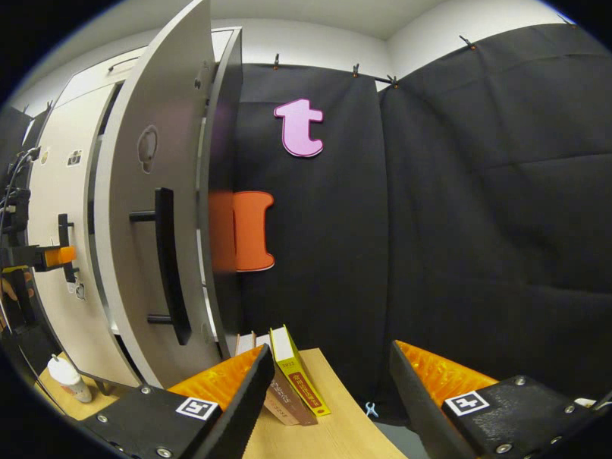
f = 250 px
[request] Roughly how far is the spot at pixel (259,381) from the spot at pixel (496,253) in the actual scene? Measure in centimetres. Answer in JSON.
[reply] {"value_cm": 78.8}
[request] What distance is the spot at pixel (377,268) from the camera at? Measure in centimetres. Answer in JSON.
[reply] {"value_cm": 102.7}
[request] How far is the spot at pixel (496,253) from where the picture was taken? Measure in centimetres. Answer in JSON.
[reply] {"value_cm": 59.0}
[request] Estimate the camera's range to the spot at pixel (259,381). Measure in centimetres. Answer in JSON.
[reply] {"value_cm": 10.9}
